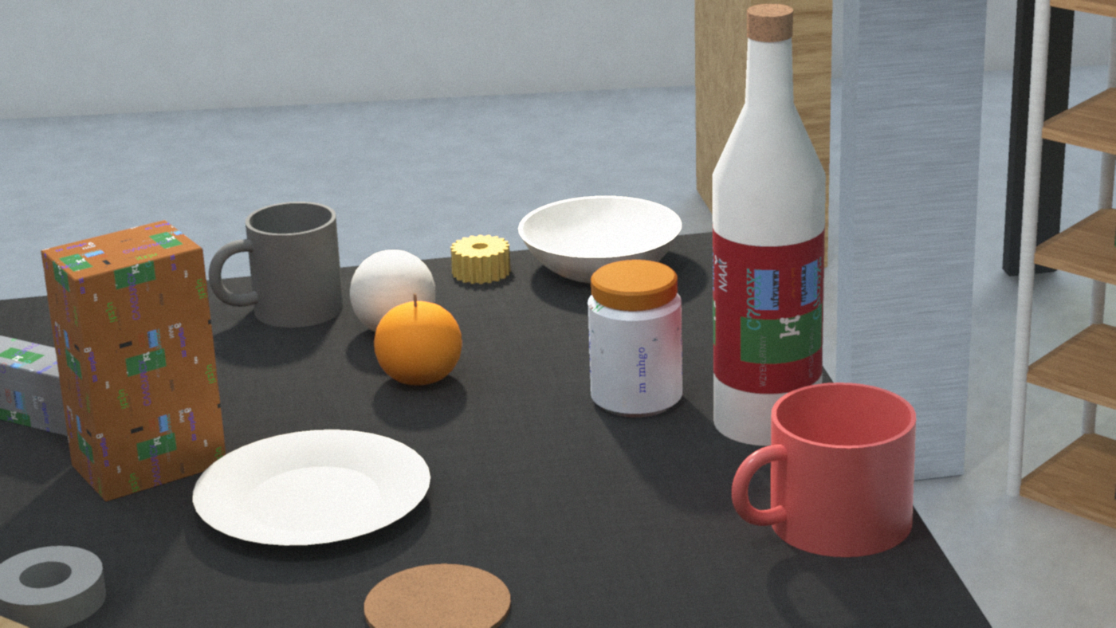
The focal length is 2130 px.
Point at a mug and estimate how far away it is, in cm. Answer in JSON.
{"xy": [836, 480], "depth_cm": 132.1}
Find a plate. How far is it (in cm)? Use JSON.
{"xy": [311, 487], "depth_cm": 144.2}
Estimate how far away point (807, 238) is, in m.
1.43
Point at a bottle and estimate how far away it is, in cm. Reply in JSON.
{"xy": [766, 243], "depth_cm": 141.9}
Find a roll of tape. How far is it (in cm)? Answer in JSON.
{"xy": [51, 586], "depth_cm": 130.7}
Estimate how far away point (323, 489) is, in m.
1.44
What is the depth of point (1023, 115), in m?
3.70
